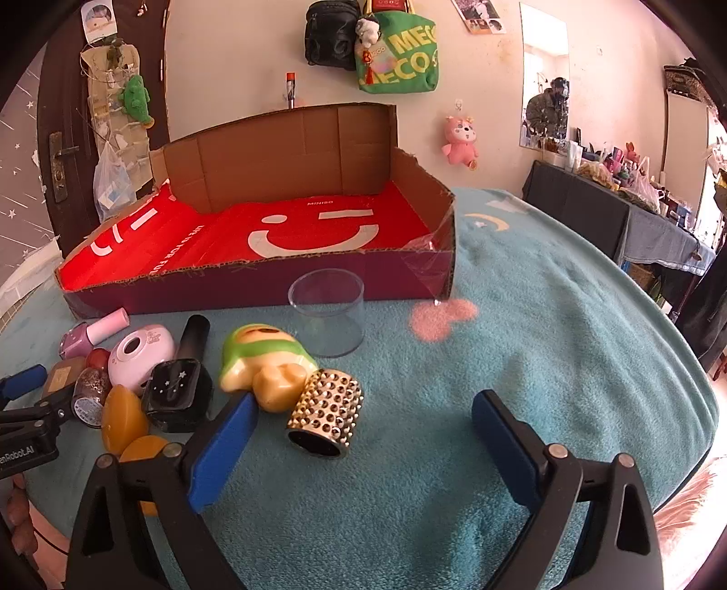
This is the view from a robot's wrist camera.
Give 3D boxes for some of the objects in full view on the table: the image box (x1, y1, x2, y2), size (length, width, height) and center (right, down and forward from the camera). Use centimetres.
gold studded cylinder: [286, 369, 364, 458], [3.1, 2.4, 2.2], [-1.4, 4.9, 10.5] cm
yellow green toy figurine: [219, 324, 318, 413], [4.3, 3.2, 3.0], [-4.3, 3.7, 11.8] cm

